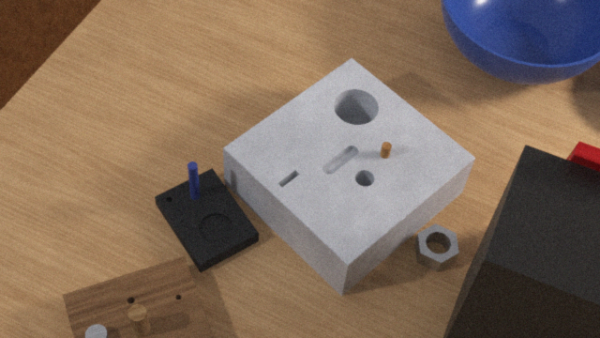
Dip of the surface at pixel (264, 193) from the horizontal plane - 89°
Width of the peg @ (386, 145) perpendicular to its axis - 8 mm
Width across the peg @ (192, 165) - 8 mm
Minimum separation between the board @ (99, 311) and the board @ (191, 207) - 7 mm
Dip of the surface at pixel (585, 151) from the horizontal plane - 20°
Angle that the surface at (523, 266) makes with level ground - 0°
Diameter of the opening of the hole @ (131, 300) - 6 mm
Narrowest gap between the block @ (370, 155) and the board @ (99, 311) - 76 mm
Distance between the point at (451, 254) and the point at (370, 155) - 104 mm
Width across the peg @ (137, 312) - 13 mm
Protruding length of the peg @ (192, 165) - 45 mm
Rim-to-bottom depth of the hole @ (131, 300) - 9 mm
